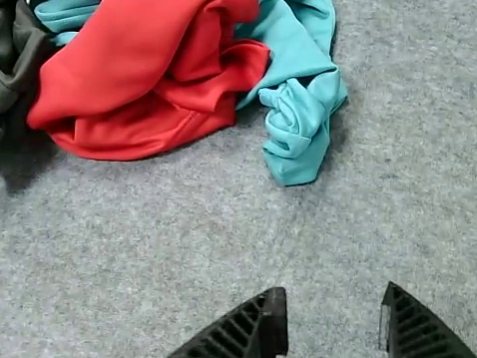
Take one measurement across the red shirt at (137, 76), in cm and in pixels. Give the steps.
Actual size: about 15.0 cm
Edges: (40, 76), (261, 76)
Size in pixels = 261 - 40 = 221 px
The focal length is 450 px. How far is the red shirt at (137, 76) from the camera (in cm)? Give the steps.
Depth = focal length * actual size / size in pixels = 450 * 15.0 / 221 = 30.5 cm
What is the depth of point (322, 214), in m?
0.316
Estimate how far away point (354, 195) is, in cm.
32.0
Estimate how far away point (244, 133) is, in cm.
34.7
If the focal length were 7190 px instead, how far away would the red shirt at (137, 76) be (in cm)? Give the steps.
Depth = focal length * actual size / size in pixels = 7190 * 15.0 / 221 = 488.0 cm
